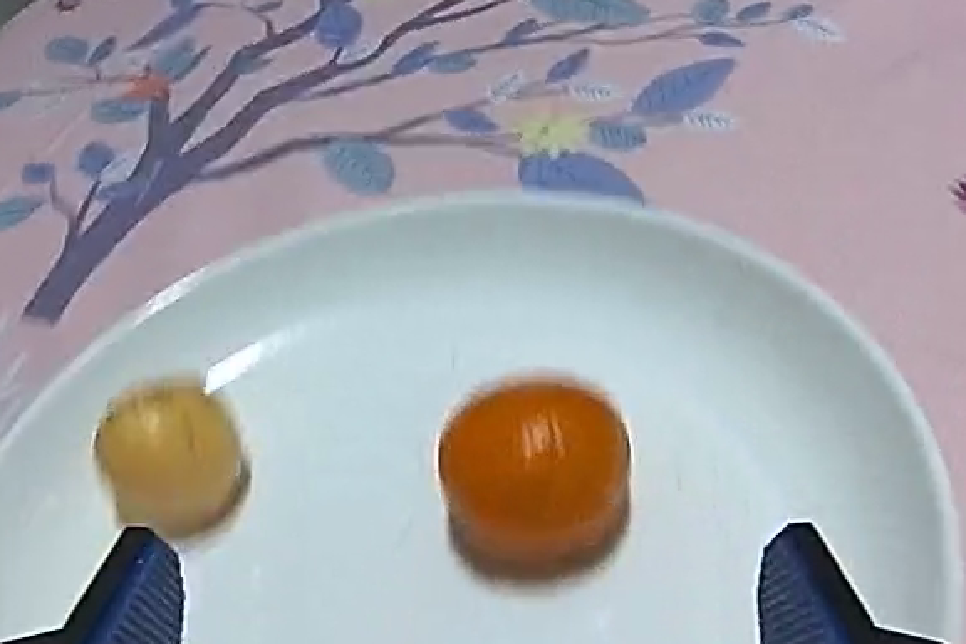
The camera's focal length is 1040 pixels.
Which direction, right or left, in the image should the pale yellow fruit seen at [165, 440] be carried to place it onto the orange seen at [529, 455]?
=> right
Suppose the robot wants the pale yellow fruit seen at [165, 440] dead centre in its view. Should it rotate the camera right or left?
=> left
